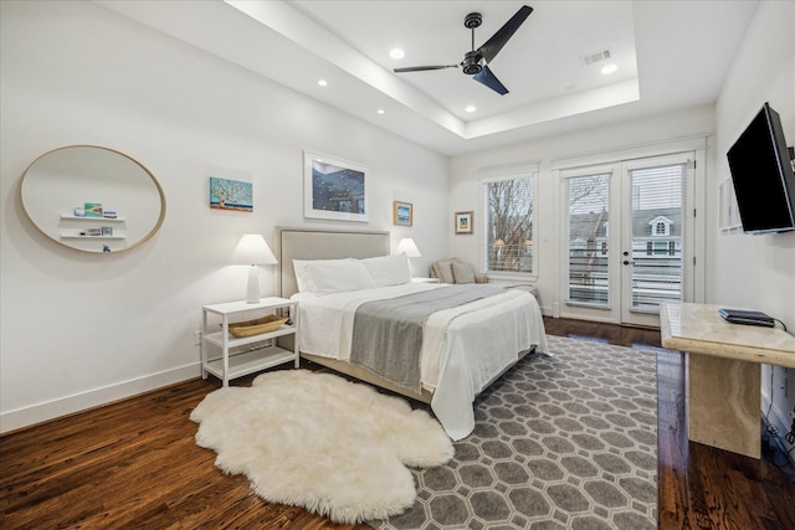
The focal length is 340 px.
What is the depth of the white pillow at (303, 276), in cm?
346.1
